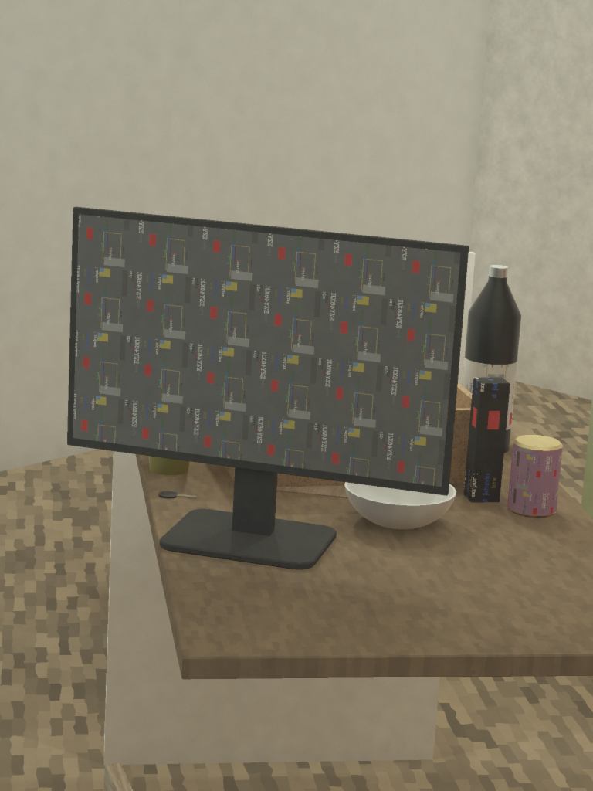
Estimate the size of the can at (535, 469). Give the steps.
Physical span ≈ 12.5 cm
Edges: (531, 517), (538, 435)
Apparent span = √((538 - 531)² + (517 - 435)²) = 82 px
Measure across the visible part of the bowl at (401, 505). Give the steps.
Physical span ≈ 13.8 cm
Edges: (353, 505), (450, 507)
Apparent span = √((450 - 353)² + (507 - 505)²) = 97 px
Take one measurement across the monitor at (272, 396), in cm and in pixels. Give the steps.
Physical span ≈ 54.6 cm
Edges: (69, 376), (455, 414)
Apparent span = √((455 - 69)² + (414 - 376)²) = 388 px
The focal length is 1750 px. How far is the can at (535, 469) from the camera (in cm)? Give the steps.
Depth = focal length × physical span / apparent span = 1750 × 12.5 / 82 = 266.8 cm
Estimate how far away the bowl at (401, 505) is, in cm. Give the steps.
Depth = focal length × physical span / apparent span = 1750 × 13.8 / 97 = 249.0 cm
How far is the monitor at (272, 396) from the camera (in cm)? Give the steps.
Depth = focal length × physical span / apparent span = 1750 × 54.6 / 388 = 246.3 cm
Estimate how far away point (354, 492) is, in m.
2.578
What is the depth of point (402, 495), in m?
2.613
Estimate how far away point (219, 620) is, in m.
2.148
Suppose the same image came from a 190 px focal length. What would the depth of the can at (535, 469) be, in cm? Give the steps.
Depth = focal length × physical span / apparent span = 190 × 12.5 / 82 = 29.0 cm
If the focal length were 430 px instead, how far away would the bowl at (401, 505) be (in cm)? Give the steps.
Depth = focal length × physical span / apparent span = 430 × 13.8 / 97 = 61.2 cm
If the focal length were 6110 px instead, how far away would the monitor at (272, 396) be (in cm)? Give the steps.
Depth = focal length × physical span / apparent span = 6110 × 54.6 / 388 = 859.8 cm
